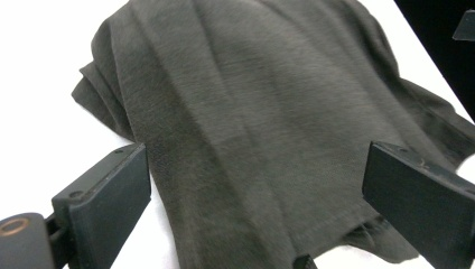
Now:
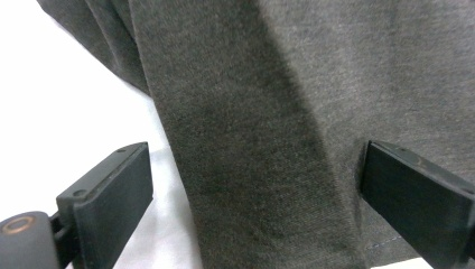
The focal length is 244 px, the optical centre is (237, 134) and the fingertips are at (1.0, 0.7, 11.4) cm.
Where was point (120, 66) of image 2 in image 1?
[120, 128]
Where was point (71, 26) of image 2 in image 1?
[91, 108]
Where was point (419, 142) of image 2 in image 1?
[316, 157]
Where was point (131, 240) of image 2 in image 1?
[129, 240]
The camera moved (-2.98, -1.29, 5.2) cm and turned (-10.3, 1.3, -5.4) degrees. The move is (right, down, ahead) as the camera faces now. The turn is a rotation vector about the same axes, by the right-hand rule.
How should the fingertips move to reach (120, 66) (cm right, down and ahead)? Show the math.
In image 1: (120, 128)
Lens distortion: small
Without the rotation = (120, 128) rotated by (10.3, -1.3, 5.4) degrees = (113, 71)
Shift in x = 113 - 120 = -7 px, too small to triangulate
Depth by eye ≈ 10.5 cm
Right of the camera = (x - centre x) × depth / focal length = (120 - 237) × 10.5 / 244 = -5.0 cm
Down from the camera = (y - centre y) × depth / focal length = (66 - 134) × 10.5 / 244 = -2.9 cm
From the fingertips = (right, down, depth) - fingertips = (-5.0, -2.9, 10.5) - (1.0, 0.7, 11.4) = (-6.0, -3.6, -0.9) cm
Would the fingertips close on that exact spot? no
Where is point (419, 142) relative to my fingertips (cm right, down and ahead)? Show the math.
In image 1: (316, 157)
Lens distortion: small
Without the rotation = (316, 157) rotated by (10.3, -1.3, 5.4) degrees = (309, 120)
Shift in x = 309 - 419 = -110 px
Pixels from centre = 309 - 237 = 72 px
Depth = (focal length × move right - pixels from centre × move ahead) / shift = (244 × (-2.98) - 72 × 5.2) / (-110) = (-727.12 - 374.4) / (-110) = -1101.52 / (-110) = 10.0 cm
Right of the camera = (x - centre x) × depth / focal length = (419 - 237) × 10.0 / 244 = 7.5 cm
Down from the camera = (y - centre y) × depth / focal length = (142 - 134) × 10.0 / 244 = 0.3 cm
From the fingertips = (right, down, depth) - fingertips = (7.5, 0.3, 10.0) - (1.0, 0.7, 11.4) = (6.5, -0.4, -1.4) cm
Would the fingertips close on that exact spot? no
